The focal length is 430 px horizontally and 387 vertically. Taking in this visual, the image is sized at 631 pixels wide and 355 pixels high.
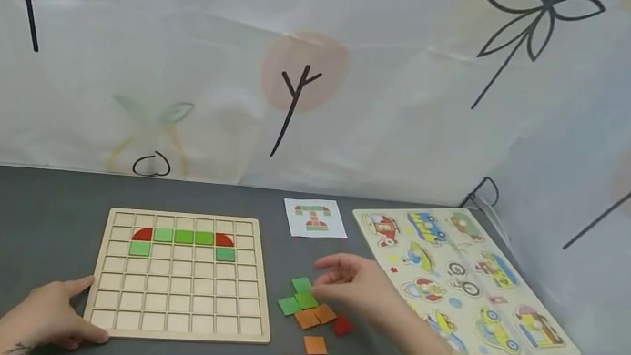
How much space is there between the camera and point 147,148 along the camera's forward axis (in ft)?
2.090

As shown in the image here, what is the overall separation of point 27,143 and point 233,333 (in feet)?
1.449

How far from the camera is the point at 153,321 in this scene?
467 mm

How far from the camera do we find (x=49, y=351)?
38.8cm

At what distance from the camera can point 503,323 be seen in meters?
0.626

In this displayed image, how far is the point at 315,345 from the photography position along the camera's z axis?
0.508 metres

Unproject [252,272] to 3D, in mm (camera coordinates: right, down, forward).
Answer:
(-84, 144, 568)

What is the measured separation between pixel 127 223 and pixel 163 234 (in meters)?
0.056

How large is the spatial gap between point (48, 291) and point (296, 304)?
30.2 centimetres

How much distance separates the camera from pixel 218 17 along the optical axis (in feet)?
1.706

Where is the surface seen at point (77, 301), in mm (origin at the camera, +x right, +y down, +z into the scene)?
(-281, 163, 454)

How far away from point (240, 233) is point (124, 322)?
8.72 inches

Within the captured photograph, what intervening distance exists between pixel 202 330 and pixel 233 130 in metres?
0.318

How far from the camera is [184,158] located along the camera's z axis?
2.204ft

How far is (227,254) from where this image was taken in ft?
1.912

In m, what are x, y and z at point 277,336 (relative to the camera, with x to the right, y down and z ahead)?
(-0.044, 0.214, 0.501)

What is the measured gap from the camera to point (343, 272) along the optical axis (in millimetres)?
525
